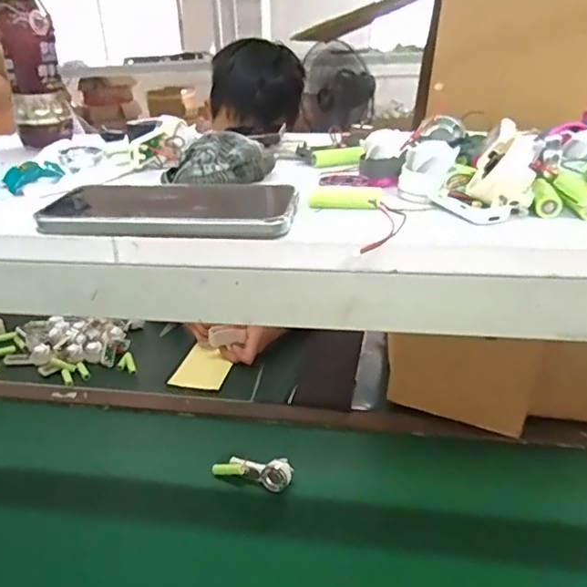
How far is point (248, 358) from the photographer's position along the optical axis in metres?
1.03

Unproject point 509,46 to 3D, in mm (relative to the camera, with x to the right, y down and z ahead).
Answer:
(258, -295, 698)

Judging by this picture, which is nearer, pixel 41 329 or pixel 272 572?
pixel 272 572

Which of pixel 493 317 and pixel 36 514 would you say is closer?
pixel 493 317

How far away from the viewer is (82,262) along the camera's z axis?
0.33 meters

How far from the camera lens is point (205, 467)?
80.8 centimetres

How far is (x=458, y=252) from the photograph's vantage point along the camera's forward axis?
314mm

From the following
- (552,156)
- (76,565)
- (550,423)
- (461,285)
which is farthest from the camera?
(550,423)

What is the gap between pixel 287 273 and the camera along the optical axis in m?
0.33

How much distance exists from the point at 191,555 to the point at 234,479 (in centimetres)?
12.0

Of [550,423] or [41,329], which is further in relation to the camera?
[41,329]

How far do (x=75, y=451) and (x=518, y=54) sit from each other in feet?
2.79

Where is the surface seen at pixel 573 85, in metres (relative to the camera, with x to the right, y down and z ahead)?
(0.327, -0.243, 0.686)

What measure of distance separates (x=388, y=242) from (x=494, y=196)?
0.07m

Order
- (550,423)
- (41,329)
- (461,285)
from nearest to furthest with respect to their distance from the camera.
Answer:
(461,285)
(550,423)
(41,329)

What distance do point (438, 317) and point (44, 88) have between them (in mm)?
501

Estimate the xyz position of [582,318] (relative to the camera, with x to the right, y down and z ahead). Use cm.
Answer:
(16.6, 1.6, 32.4)

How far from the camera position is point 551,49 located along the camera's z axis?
683 mm

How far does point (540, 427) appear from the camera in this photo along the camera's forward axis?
2.683 ft

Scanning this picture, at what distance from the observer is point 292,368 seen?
100.0 centimetres

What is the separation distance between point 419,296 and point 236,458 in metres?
0.52

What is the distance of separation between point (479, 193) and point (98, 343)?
881 mm

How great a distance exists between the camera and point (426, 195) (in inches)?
15.11
